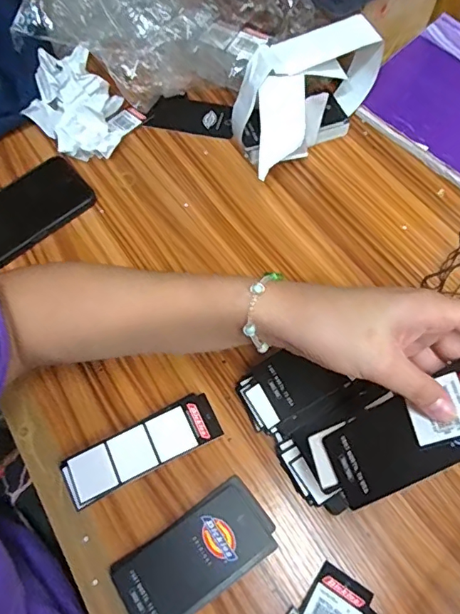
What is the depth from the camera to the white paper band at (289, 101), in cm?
49.7
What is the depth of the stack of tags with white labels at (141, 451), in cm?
39.1
